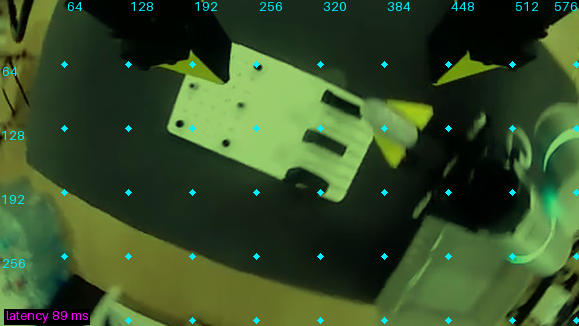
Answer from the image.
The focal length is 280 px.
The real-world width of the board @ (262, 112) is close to 0.161 meters.
